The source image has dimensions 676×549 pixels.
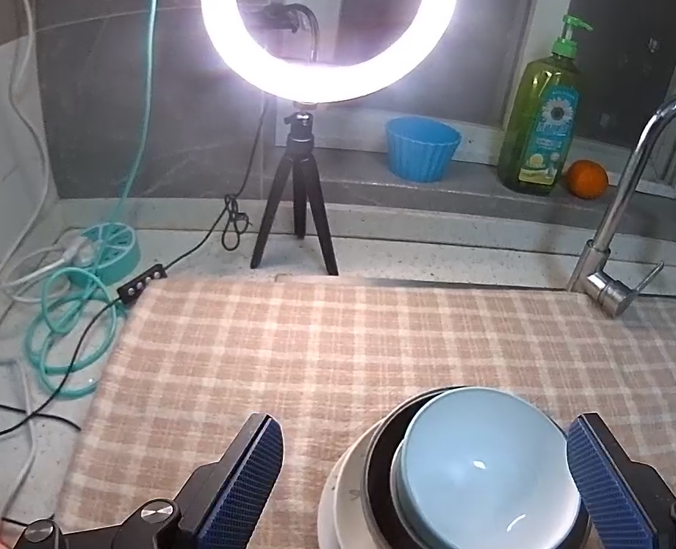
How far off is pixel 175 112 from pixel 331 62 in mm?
249

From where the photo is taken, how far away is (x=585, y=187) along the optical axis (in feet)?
2.09

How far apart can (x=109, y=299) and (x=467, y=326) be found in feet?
1.38

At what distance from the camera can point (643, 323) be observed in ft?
1.64

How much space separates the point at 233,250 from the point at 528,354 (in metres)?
0.41

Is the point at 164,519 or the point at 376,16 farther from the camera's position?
the point at 376,16

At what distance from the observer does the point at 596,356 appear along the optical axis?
447 millimetres

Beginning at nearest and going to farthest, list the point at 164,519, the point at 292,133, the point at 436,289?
the point at 164,519
the point at 292,133
the point at 436,289

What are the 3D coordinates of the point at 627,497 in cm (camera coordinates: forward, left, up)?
(6.9, -5.7, -4.5)

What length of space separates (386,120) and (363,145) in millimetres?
56

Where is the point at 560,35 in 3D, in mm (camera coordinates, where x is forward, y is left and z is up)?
(576, -329, 386)

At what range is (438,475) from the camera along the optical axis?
0.22 metres

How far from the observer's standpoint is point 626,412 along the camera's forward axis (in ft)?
1.26

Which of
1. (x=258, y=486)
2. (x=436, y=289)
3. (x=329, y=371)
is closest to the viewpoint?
(x=258, y=486)

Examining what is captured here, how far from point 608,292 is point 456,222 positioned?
24.5 centimetres

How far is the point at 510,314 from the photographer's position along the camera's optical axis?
50.3 cm

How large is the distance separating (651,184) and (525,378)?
58.5cm

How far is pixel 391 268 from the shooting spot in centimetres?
61.4

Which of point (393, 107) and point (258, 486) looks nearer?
point (258, 486)

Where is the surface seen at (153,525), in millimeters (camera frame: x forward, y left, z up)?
(73, 38, -47)

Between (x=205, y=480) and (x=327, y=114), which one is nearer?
(x=205, y=480)

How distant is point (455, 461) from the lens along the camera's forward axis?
0.23 metres

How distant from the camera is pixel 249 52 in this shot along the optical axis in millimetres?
414
